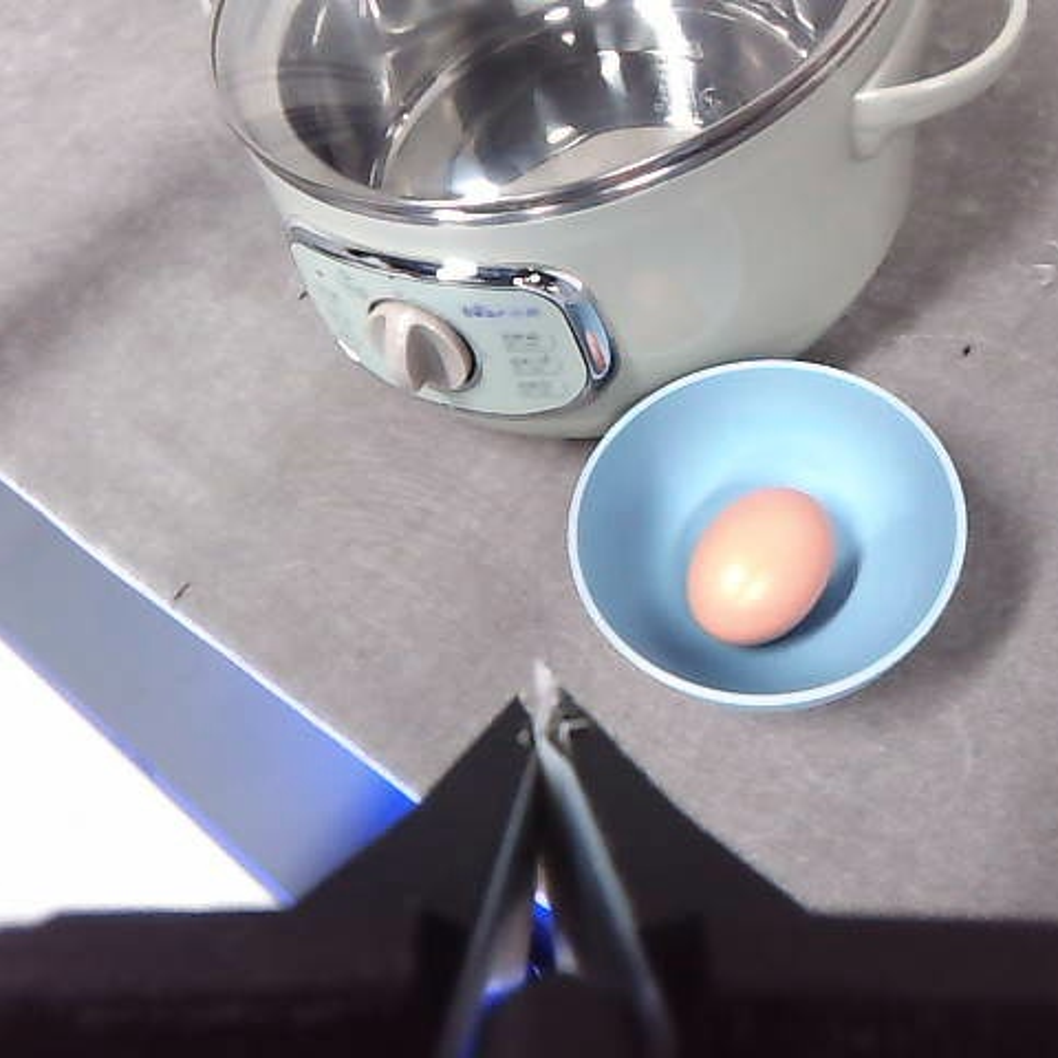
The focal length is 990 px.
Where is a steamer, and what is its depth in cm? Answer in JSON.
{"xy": [748, 243], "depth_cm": 31.1}
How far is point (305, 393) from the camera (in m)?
0.452
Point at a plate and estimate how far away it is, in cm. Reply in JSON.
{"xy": [635, 497], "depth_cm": 35.0}
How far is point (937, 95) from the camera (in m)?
0.292
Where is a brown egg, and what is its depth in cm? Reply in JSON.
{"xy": [761, 565], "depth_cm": 32.0}
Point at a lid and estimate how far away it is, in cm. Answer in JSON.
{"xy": [552, 87], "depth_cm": 44.2}
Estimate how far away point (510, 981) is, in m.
0.093
